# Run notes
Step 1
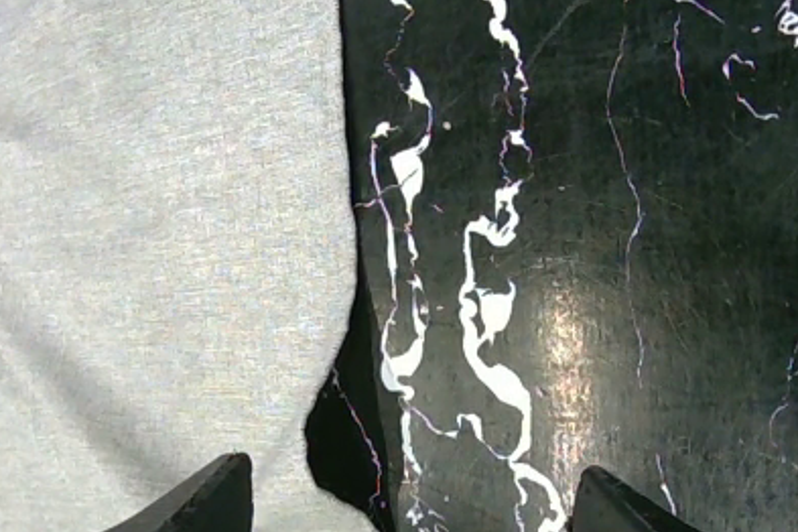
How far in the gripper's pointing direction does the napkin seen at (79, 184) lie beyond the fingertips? Approximately 25.3cm
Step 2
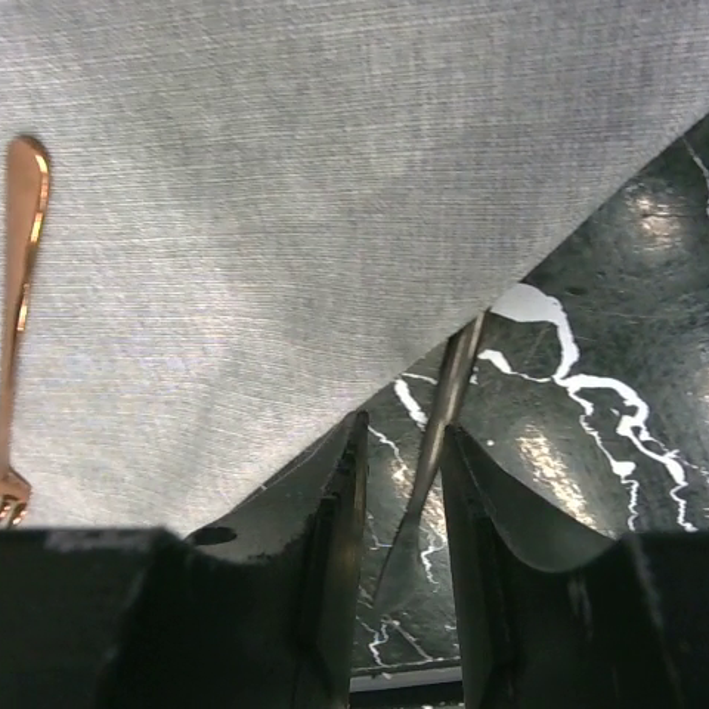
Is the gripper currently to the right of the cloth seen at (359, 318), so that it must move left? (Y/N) Y
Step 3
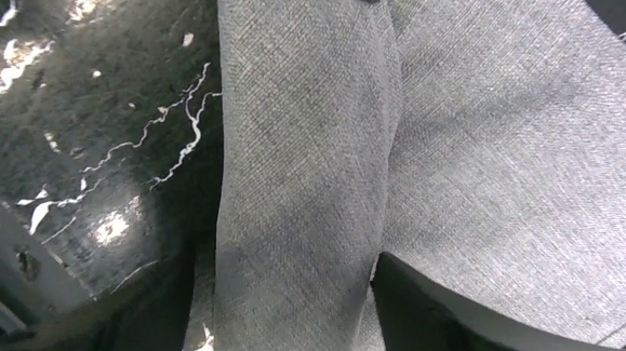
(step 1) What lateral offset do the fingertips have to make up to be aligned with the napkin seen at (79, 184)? Left 16.6cm
